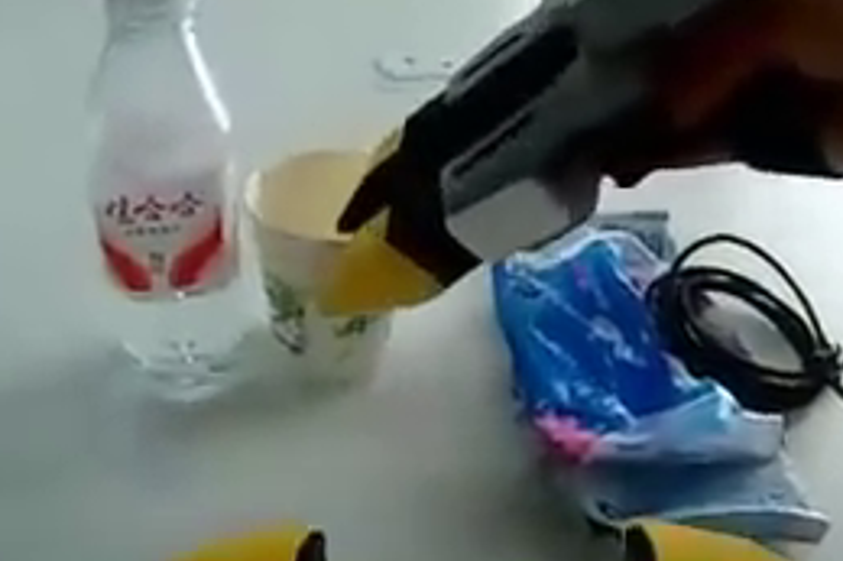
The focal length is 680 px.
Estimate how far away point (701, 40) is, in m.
0.15
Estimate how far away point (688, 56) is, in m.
0.16
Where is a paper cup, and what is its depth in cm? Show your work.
Position in the image: (296, 199)
Edge pixels: (303, 152), (335, 380)
Size in pixels = √((335 − 303)² + (380 − 152)²) = 230 px
Physical size ≈ 9.7 cm
Depth = focal length × physical size ÷ size in pixels = 680 × 9.7 ÷ 230 = 28.7 cm
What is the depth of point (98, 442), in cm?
23.3
